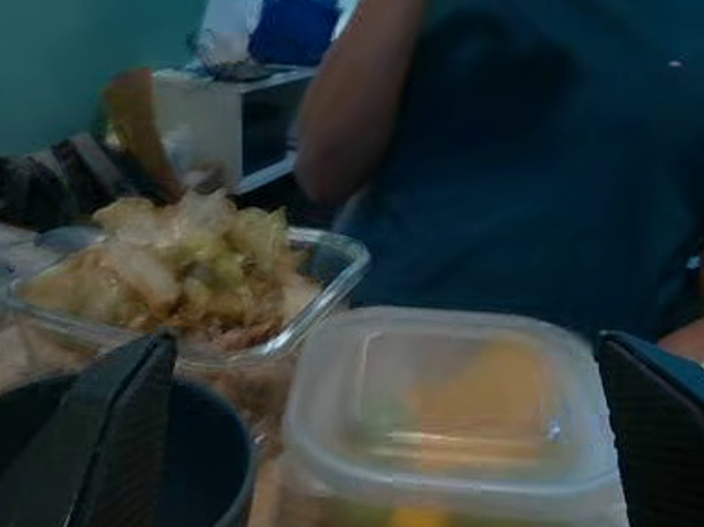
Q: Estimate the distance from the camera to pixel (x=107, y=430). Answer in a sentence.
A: Its depth is about 3.1 inches.
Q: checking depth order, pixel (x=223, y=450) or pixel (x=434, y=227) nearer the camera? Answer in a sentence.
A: Pixel (x=223, y=450) is nearer the lens.
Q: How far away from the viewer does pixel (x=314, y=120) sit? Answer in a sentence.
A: It's roughly 27.9 inches from the lens.
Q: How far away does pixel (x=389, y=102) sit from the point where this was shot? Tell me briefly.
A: Around 27.3 inches.
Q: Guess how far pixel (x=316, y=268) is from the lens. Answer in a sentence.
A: The depth is 15.6 inches.
